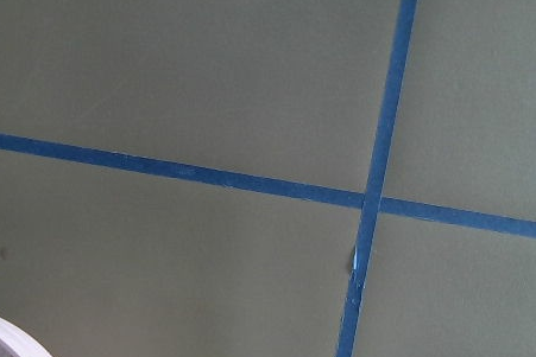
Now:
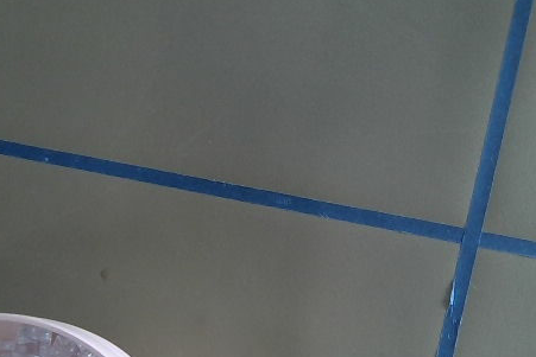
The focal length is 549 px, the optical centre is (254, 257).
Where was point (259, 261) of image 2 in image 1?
[165, 233]
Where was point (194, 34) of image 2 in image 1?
[88, 2]
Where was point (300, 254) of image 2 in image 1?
[205, 225]
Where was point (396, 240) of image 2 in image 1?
[299, 207]
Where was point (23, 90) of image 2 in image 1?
out of view
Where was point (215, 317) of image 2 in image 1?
[122, 292]
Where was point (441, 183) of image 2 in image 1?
[341, 150]
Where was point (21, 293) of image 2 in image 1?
out of view
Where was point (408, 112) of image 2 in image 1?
[306, 79]
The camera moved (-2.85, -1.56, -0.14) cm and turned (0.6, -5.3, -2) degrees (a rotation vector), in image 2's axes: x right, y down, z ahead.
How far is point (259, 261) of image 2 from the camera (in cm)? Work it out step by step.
Same point in image 1: (165, 233)
Lens distortion: small
Corrected for the turn = (165, 233) rotated by (-0.6, 5.3, 2) degrees = (217, 237)
Shift in x = 217 - 259 = -42 px
Pixels from centre = 217 - 254 = -37 px
Depth = (focal length * move right - pixels from centre * move ahead) / shift = (549 * (-2.85) - (-37) * (-0.14)) / (-42) = (-1564.65 - 5.18) / (-42) = -1569.83 / (-42) = 37.4 cm
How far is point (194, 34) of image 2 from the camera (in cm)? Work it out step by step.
Same point in image 1: (88, 2)
Lens distortion: small
Corrected for the turn = (88, 2) rotated by (-0.6, 5.3, 2) degrees = (151, 10)
Shift in x = 151 - 194 = -43 px
Pixels from centre = 151 - 254 = -103 px
Depth = (focal length * move right - pixels from centre * move ahead) / shift = (549 * (-2.85) - (-103) * (-0.14)) / (-43) = (-1564.65 - 14.42) / (-43) = -1579.07 / (-43) = 36.7 cm
